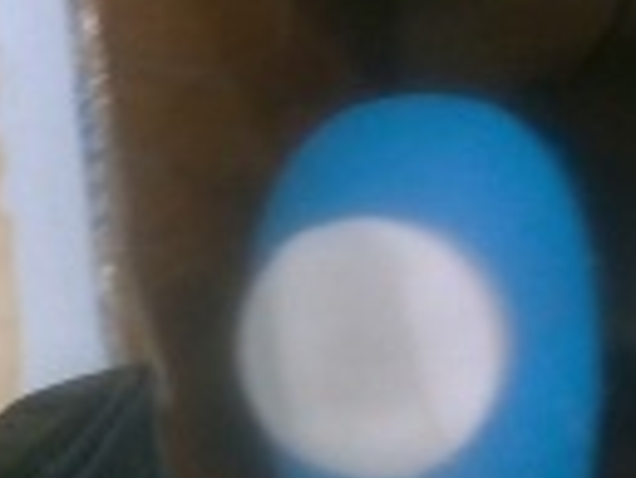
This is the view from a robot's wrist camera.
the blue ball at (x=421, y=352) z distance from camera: 13.0 cm
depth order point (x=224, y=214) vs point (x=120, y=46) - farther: point (x=224, y=214)
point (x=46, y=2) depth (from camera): 36.3 cm
